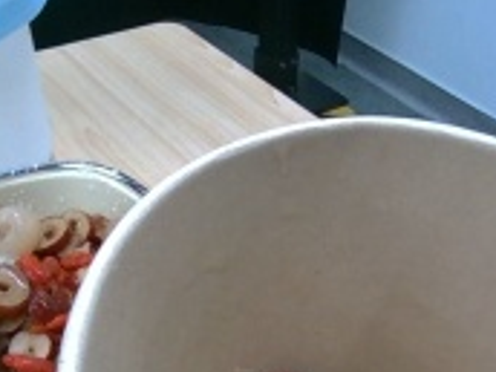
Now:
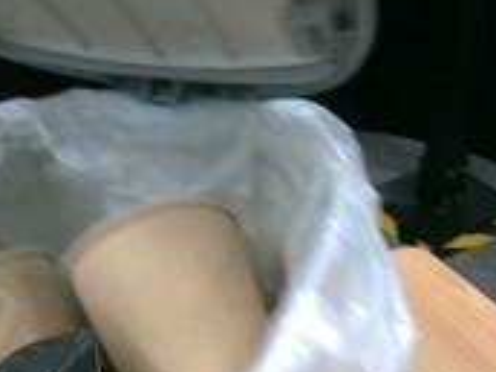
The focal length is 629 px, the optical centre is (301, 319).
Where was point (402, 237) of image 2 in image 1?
hidden
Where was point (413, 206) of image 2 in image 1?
hidden
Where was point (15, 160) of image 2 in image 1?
out of view
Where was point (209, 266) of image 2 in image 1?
out of view
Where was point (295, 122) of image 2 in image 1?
out of view
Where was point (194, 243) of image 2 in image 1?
out of view
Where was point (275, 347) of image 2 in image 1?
out of view
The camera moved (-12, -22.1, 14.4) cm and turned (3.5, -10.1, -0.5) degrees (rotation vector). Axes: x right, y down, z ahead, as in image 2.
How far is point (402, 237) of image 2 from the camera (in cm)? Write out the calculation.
In image 1: hidden, so can't triangulate
Estimated depth: about 158.6 cm
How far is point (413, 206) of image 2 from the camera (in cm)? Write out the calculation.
In image 1: hidden, so can't triangulate
Estimated depth: about 166.2 cm
